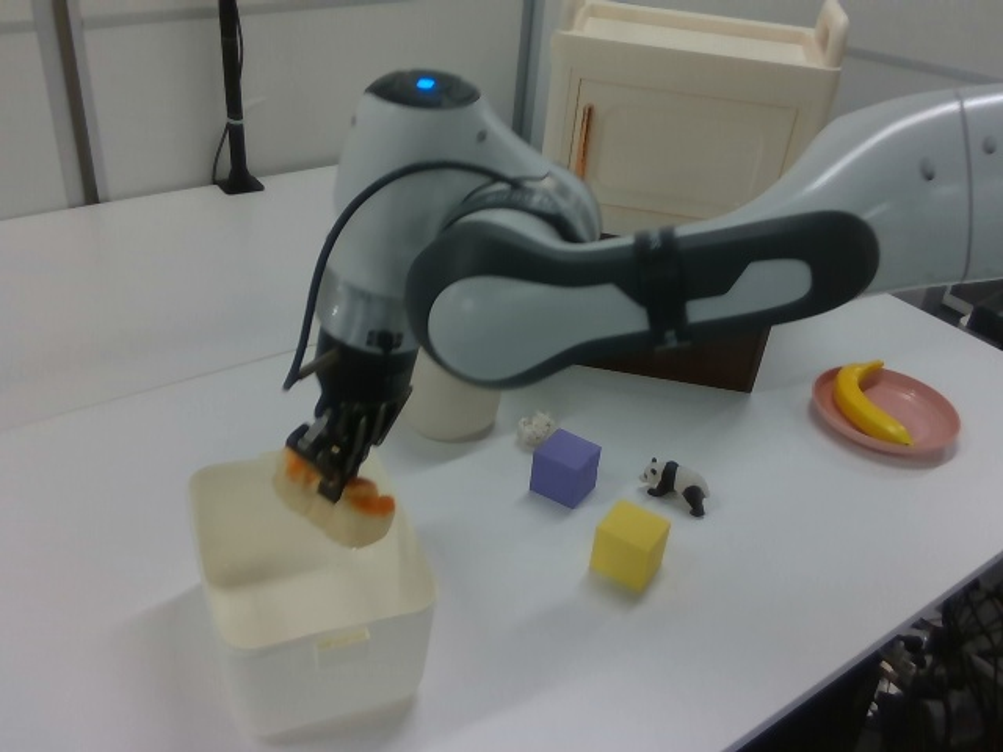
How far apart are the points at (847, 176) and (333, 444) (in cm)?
43.1
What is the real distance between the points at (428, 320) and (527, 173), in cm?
12.6
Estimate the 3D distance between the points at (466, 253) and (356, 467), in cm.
31.9
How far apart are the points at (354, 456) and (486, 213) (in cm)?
30.2
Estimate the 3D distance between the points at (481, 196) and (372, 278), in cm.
9.6
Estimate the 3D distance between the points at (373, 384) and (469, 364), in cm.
16.8
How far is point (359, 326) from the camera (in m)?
0.651
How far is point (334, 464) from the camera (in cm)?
75.9
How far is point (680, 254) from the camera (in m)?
0.503
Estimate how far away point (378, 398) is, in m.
0.701
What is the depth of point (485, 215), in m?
0.553
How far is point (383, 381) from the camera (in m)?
0.691
